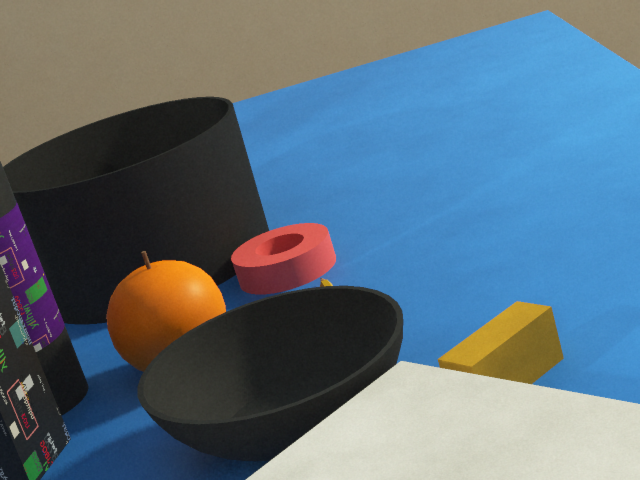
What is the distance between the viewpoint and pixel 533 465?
1.415 ft

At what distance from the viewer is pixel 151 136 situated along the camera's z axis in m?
0.908

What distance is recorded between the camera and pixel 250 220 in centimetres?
81.4

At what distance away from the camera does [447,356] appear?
1.796ft

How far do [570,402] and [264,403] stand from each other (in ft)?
0.626

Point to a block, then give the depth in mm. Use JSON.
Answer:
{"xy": [510, 345], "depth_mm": 548}

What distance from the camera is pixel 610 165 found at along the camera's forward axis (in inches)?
31.23

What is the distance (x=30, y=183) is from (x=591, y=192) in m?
0.390

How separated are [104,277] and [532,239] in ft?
0.875

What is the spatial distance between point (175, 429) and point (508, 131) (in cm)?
46.6

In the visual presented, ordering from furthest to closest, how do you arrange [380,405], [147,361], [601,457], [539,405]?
[147,361] → [380,405] → [539,405] → [601,457]

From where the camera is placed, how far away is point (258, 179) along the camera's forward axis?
99.0cm

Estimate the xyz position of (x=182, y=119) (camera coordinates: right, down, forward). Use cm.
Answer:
(-10.0, -8.8, 89.6)

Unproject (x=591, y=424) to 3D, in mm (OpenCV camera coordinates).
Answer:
(99, 67, 445)

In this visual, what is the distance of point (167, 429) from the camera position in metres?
0.544

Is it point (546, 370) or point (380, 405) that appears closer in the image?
point (380, 405)

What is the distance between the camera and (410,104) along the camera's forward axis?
107.3 centimetres

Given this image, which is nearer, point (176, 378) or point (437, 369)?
point (437, 369)
